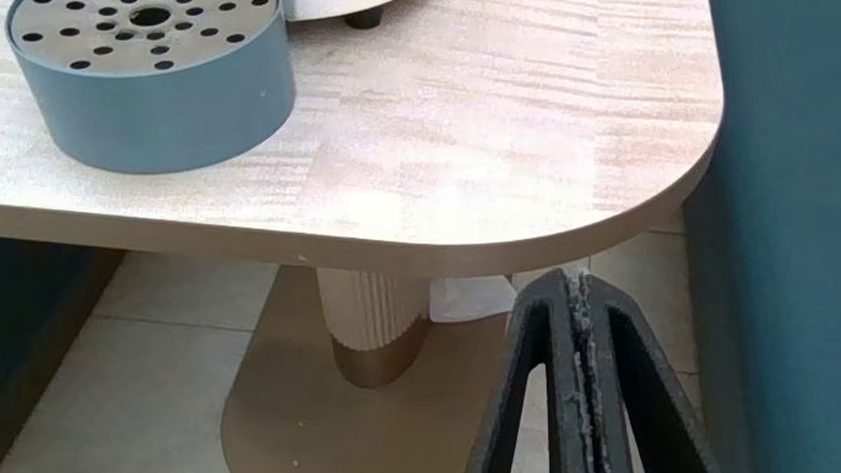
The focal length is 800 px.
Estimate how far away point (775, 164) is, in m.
0.851
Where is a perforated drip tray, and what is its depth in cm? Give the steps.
Pixel: (139, 15)
Edges: (28, 80), (286, 39)
Size in pixels = √((286 - 28)² + (80 - 39)²) = 261 px
Real size ≈ 10.9 cm
Depth = focal length · real size / size in pixels = 800 · 10.9 / 261 = 33.4 cm
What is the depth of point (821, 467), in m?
0.597
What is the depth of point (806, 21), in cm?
105.4
